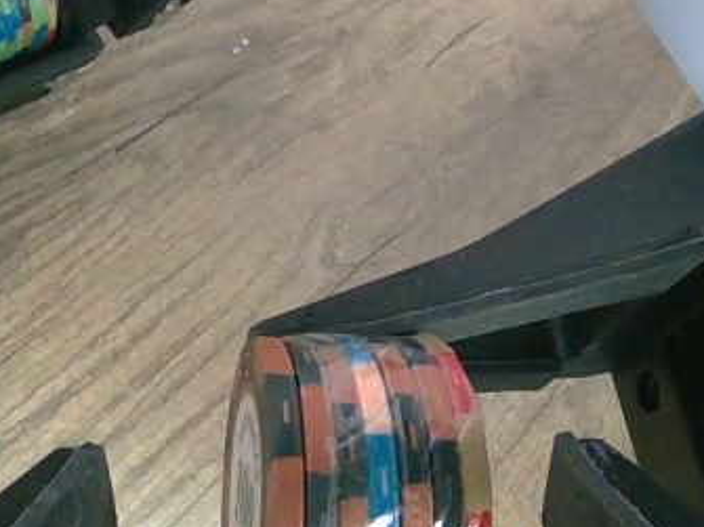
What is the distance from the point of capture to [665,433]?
150mm

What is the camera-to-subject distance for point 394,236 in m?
0.399

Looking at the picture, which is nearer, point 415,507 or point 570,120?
point 415,507

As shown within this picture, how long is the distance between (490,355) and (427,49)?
0.332 meters

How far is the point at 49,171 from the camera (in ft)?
1.003

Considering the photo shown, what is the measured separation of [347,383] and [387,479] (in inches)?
0.46

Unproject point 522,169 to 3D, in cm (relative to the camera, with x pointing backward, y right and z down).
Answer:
(-46.9, 9.6, -5.4)

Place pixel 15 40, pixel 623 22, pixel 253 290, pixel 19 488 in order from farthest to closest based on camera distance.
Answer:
pixel 623 22, pixel 253 290, pixel 15 40, pixel 19 488

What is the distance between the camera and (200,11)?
1.202ft

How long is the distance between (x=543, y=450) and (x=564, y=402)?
0.106 ft

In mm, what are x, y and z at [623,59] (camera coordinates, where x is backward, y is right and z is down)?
(-566, 188, -142)

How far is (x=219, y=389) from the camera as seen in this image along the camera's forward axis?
1.063ft

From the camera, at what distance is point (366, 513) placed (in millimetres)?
88

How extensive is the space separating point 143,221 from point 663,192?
0.244 meters

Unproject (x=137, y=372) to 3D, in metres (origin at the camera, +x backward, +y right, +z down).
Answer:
(-0.307, -0.079, 0.040)

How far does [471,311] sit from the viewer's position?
4.43 inches

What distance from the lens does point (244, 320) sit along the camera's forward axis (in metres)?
0.339

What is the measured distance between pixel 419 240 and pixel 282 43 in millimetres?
117

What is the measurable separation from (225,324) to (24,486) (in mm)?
253

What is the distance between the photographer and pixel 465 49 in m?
0.468

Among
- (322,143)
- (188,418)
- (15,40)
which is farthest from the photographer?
(322,143)

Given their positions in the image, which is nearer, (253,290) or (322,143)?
(253,290)

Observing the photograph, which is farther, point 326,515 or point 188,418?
point 188,418
